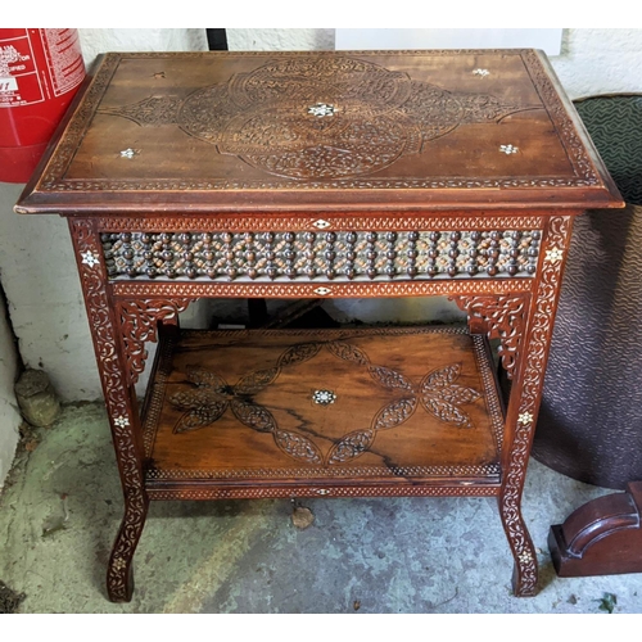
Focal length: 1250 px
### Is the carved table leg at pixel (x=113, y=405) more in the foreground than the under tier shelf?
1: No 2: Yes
2

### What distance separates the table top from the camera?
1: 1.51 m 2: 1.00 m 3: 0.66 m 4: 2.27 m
1

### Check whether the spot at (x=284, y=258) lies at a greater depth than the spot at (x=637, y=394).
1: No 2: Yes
1

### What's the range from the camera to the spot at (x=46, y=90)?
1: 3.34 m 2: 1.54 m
2

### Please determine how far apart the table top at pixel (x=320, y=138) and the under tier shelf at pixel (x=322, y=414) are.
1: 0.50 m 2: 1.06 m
1

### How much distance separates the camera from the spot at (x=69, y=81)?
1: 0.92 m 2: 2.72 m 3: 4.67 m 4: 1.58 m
4

